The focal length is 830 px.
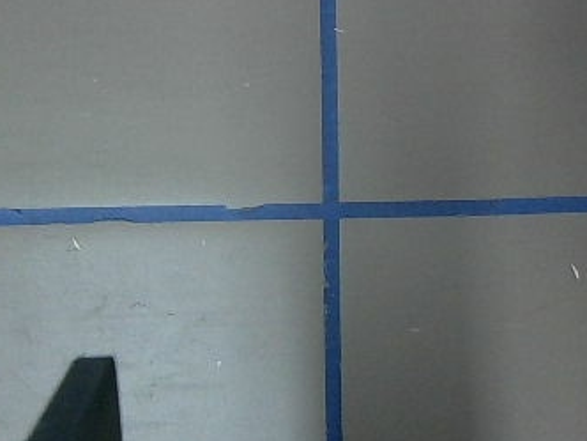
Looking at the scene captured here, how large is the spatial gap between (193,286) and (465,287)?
16.4cm

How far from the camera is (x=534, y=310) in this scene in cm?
50.4

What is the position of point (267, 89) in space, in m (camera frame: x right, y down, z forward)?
(-0.015, -0.079, 0.494)

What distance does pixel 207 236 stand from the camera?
49.9 cm

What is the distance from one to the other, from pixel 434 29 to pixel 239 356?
0.753 ft

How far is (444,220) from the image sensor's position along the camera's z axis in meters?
0.500

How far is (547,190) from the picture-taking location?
500 mm

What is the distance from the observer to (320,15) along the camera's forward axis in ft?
1.614

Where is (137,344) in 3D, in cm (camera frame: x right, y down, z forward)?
(-9.4, 7.4, 50.3)

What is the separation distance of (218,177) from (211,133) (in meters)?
0.027

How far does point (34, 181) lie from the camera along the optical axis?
49.6 centimetres

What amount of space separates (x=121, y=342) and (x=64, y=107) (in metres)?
0.145

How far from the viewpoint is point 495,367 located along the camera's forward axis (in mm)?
506

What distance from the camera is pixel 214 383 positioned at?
505 millimetres

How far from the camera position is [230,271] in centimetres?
50.1

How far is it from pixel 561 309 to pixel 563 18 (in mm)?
176

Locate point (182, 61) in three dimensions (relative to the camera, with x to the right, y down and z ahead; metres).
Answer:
(-0.066, -0.096, 0.493)

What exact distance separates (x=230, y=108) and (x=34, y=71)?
11.9cm
